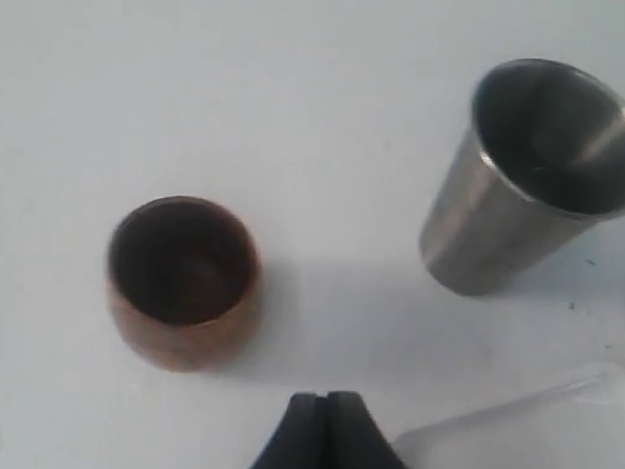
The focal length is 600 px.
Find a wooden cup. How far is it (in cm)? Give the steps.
Position in the image: (183, 255)
Edge pixels: (184, 197), (184, 370)
Size in the image = 370 - 197 = 173 px
Physical size ≈ 9.0 cm
Distance = focal length * physical size / size in the image = 600 * 9.0 / 173 = 31.2 cm
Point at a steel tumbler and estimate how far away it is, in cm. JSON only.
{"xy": [554, 159], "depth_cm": 33.1}
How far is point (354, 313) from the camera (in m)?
0.368
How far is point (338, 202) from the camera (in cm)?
39.9
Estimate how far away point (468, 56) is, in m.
0.483
